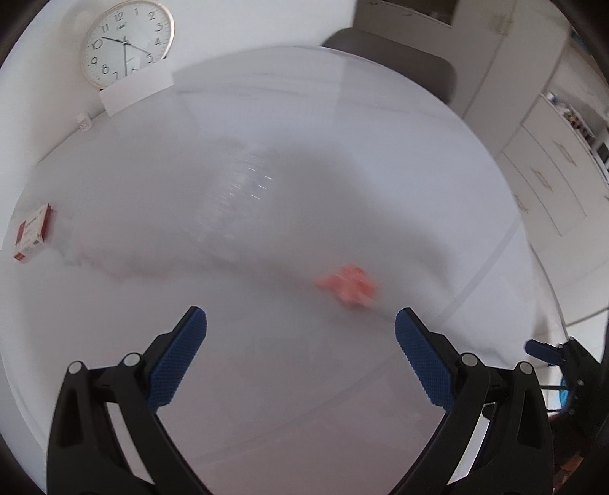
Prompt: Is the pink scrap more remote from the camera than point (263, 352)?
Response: Yes.

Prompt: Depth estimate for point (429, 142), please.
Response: 36.9 cm.

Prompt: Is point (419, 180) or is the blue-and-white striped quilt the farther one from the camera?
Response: Not found.

